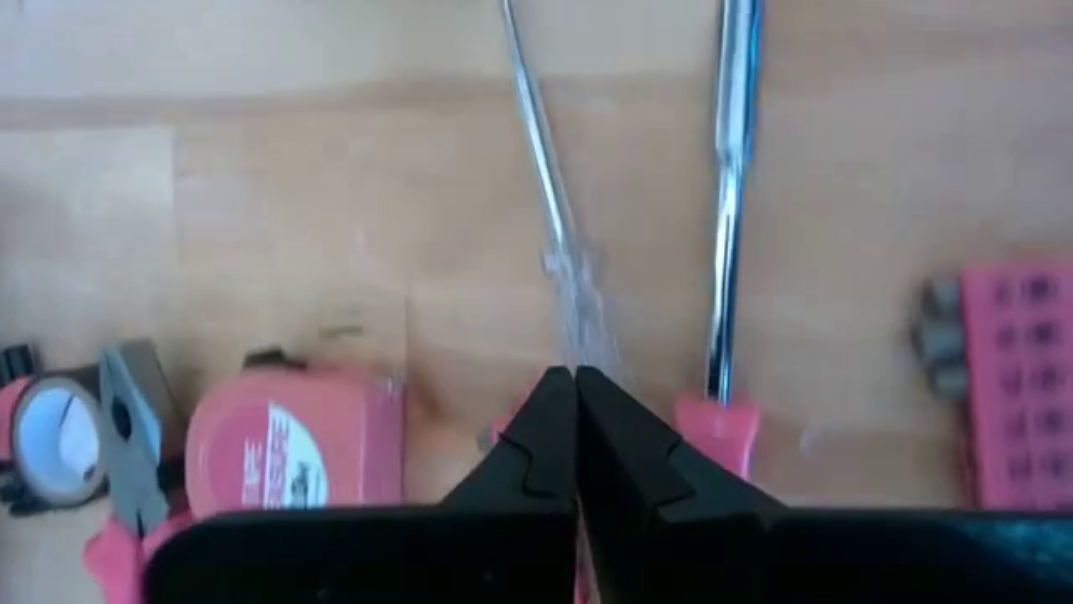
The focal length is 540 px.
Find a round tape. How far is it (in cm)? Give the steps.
Pixel: (57, 418)
Endpoints: (51, 373), (63, 505)
Size in pixels = sqrt((63 - 51)^2 + (505 - 373)^2) = 133 px
True size ≈ 4.3 cm
Distance = focal length * true size / size in pixels = 540 * 4.3 / 133 = 17.5 cm
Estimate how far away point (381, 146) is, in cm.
14.4
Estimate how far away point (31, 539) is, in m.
0.20
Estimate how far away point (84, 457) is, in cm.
17.7
